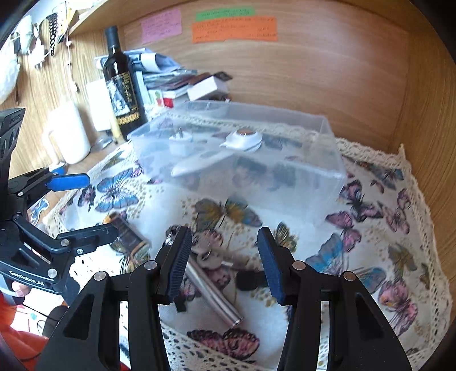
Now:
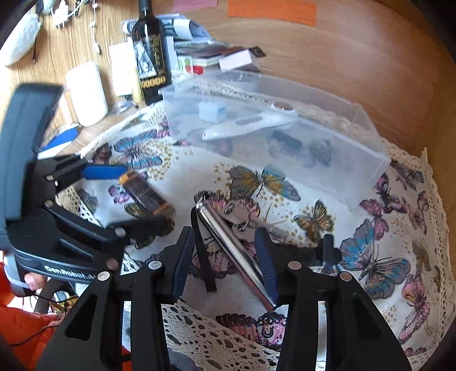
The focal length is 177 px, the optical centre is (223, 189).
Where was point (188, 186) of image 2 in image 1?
[160, 223]
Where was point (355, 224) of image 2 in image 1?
[321, 241]
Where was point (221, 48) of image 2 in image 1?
[188, 77]
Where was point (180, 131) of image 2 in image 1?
[153, 169]
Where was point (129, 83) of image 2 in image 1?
[107, 118]
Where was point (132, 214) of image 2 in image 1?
[116, 250]
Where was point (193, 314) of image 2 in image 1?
[169, 331]
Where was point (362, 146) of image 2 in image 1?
[314, 169]
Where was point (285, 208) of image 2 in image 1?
[246, 235]
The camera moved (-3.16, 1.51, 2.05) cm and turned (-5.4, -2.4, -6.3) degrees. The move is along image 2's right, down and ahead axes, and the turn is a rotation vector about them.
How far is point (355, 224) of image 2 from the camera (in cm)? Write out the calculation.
In image 1: (321, 241)
Lens distortion: too large to triangulate
Depth ≈ 14.4 cm
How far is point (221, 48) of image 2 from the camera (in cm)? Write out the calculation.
In image 1: (188, 77)
Lens distortion: too large to triangulate
Depth ≈ 29.1 cm
